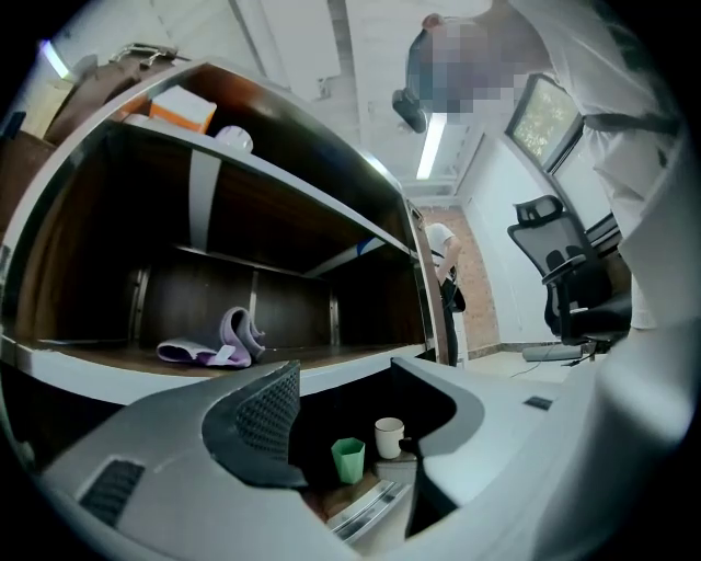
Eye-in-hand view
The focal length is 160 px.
Is the camera closer to the spot at (503,243) than to the spot at (404,307)?
=> No
How far does the camera sit from the spot at (467,207) (cm)?
=> ~248 cm
In this picture, how far from the camera is the spot at (492,334) (cm)?
=> ~194 cm
quick q: the spot at (383,363) farther from cam than the spot at (397,159)?
=> No
Work out how far the spot at (448,226) is from the camera's viewpoint. Answer in cm.
=> ~255 cm
If you measured straight from the spot at (383,363) to the spot at (397,159) with a ruler, what would you get (cm)?
=> ~290 cm
